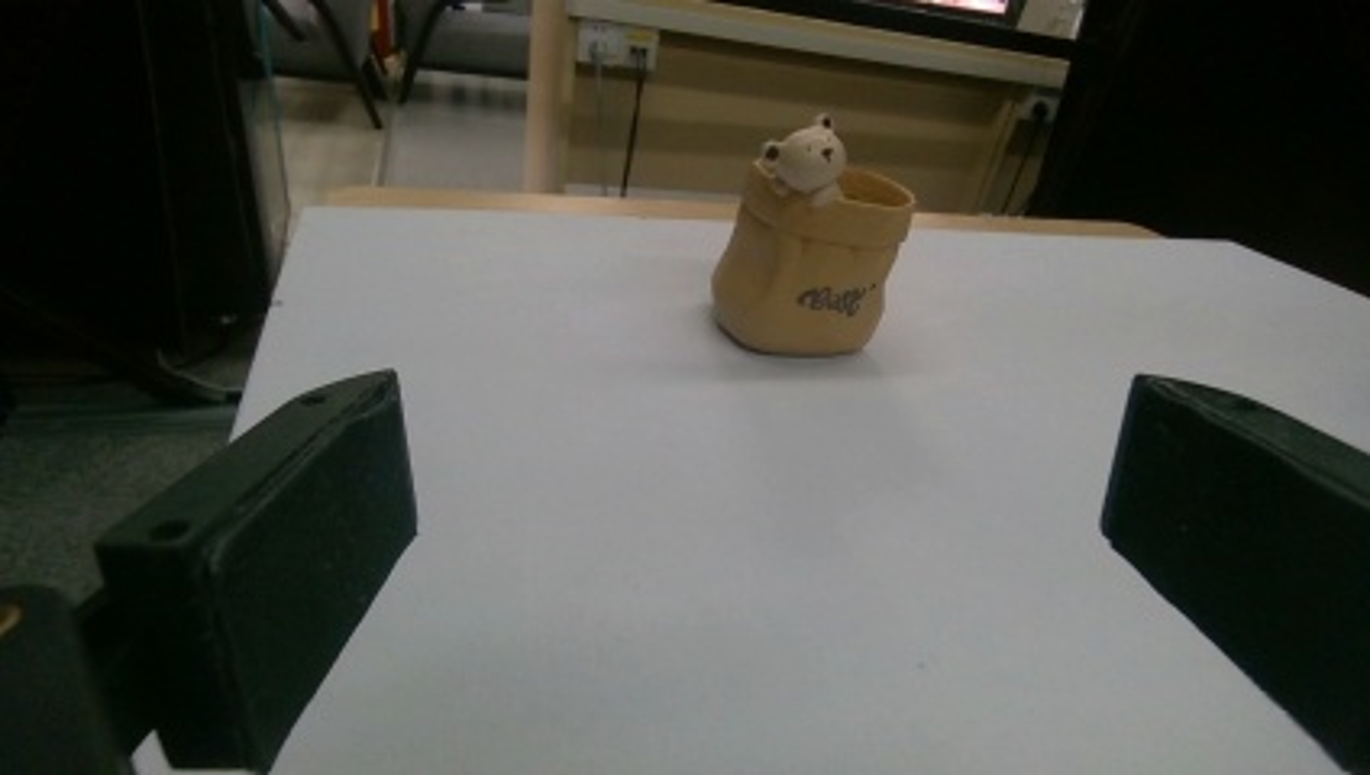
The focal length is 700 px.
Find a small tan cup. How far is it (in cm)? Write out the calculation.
Position in the image: (809, 266)
Edge pixels: (778, 352), (845, 150)
Apparent size = sqrt((845 - 778)**2 + (352 - 150)**2) = 213 px
Real size ~ 9.4 cm
Distance from the camera = focal length * real size / apparent size = 700 * 9.4 / 213 = 30.9 cm
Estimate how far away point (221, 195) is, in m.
1.267
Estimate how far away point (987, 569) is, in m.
0.237
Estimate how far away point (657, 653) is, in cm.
18.9
